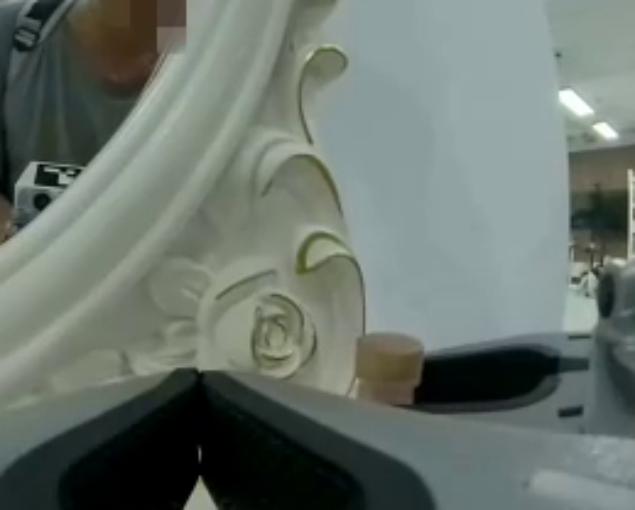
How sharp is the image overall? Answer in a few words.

Somewhat blurry and soft

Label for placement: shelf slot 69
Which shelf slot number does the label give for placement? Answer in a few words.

Shelf slot 69

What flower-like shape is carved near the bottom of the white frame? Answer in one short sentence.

It is shaped like a rose.

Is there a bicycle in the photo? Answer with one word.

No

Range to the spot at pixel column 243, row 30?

160 millimeters

